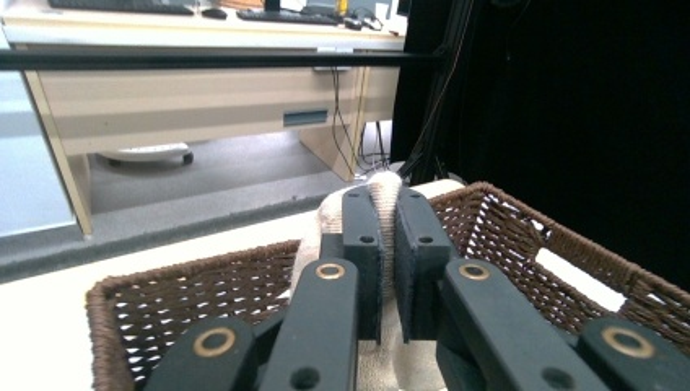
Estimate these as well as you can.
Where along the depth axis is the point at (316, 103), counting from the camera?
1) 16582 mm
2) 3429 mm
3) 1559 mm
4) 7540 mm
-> 3
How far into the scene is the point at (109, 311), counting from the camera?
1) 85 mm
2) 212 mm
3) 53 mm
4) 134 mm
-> 2
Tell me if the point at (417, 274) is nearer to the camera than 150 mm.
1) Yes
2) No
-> 1
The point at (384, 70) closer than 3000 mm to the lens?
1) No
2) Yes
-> 2
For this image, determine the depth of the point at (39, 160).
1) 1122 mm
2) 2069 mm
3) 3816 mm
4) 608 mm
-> 1
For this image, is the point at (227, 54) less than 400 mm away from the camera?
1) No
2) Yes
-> 1
